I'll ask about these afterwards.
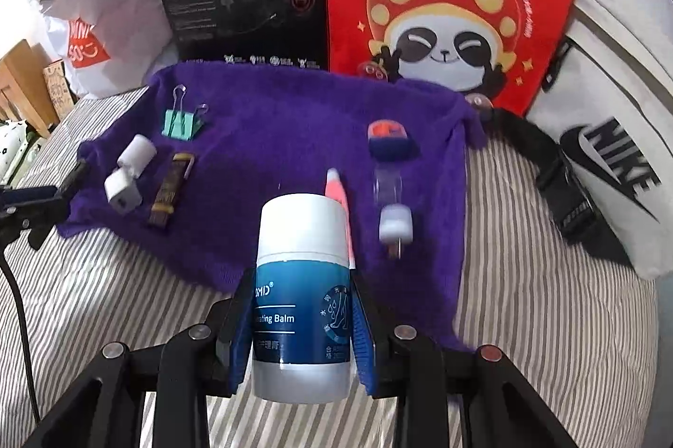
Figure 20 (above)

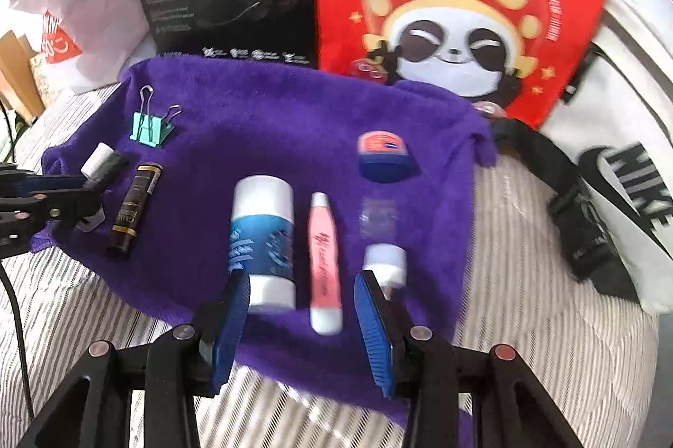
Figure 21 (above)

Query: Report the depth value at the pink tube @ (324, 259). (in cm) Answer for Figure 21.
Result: 16.6 centimetres
